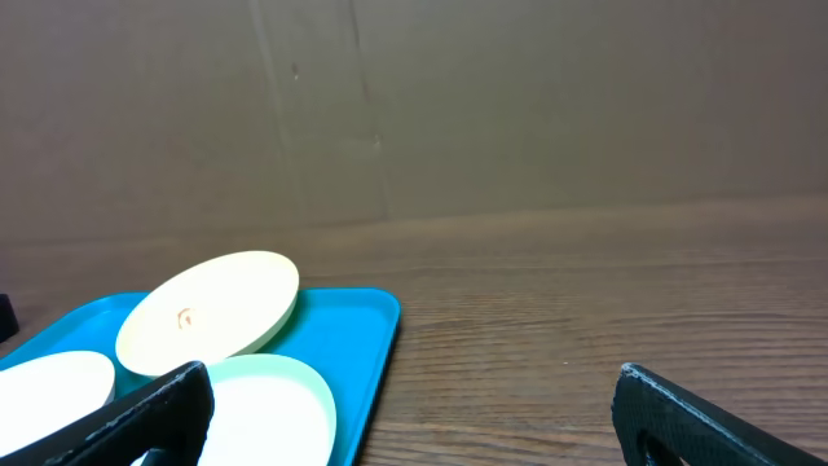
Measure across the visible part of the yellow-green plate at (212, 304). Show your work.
Physical size: about 18.5 cm
Edges: (118, 335), (298, 287)
Apparent size = sqrt((298 - 118)^2 + (335 - 287)^2) = 186 px
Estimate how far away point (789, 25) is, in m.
0.462
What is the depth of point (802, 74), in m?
0.478
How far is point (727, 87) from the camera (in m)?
0.497
